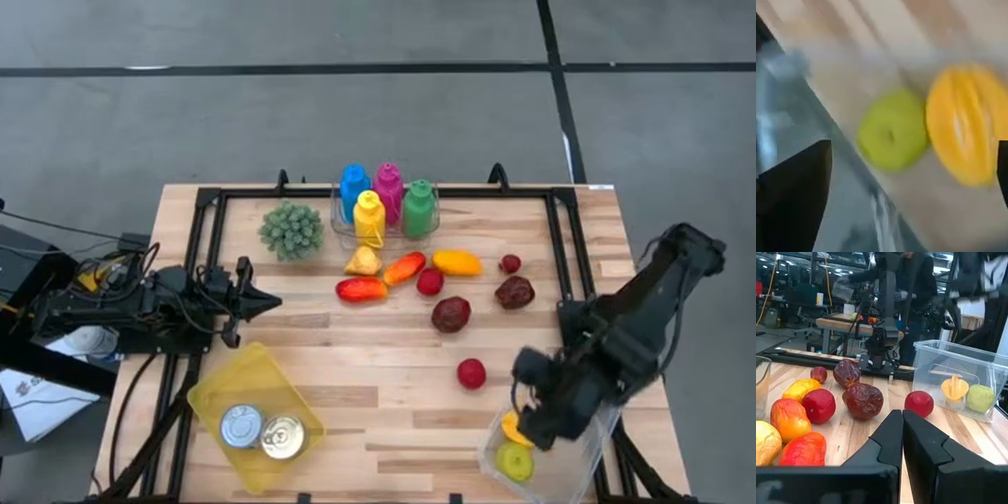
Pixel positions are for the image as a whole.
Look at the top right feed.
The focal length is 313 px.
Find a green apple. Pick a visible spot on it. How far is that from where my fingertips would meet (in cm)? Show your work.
Where the fingertips would meet: at (916, 152), depth ≈ 10.9 cm
Green apple: at (894, 129), depth ≈ 26.1 cm
Forward = object depth − fingertip depth = 26.1 − 10.9 = 15.2 cm
Right of the fingertips ≈ -0.4 cm
Down from the fingertips ≈ 0.6 cm
Distance = √(forward² + right² + down²) = √(15.2² + (-0.4)² + 0.6²) = 15.2 cm
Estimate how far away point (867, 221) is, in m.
0.376
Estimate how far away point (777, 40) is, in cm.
35.4
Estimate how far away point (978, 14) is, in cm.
28.2
